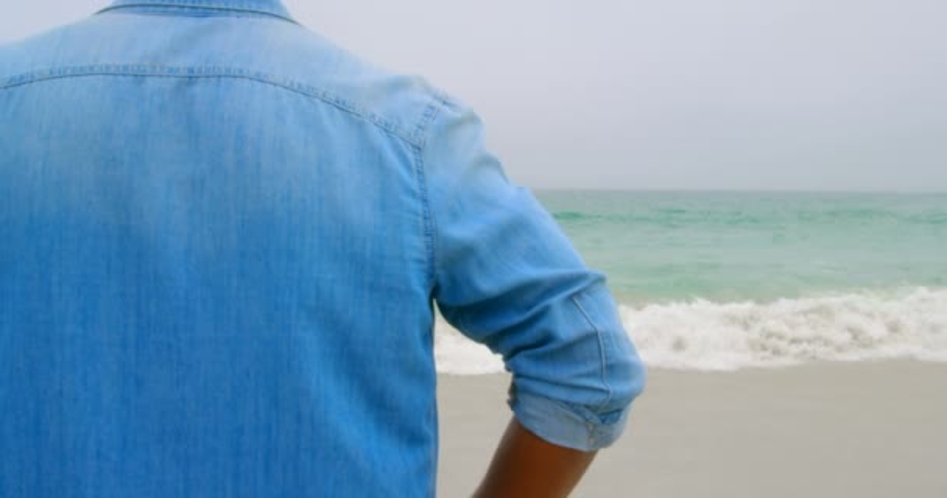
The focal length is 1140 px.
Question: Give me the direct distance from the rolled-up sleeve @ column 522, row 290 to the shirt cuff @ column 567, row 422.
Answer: 16.4cm

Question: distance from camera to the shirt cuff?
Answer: 111.2cm

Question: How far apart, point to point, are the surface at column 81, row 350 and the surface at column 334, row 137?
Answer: 27.4cm

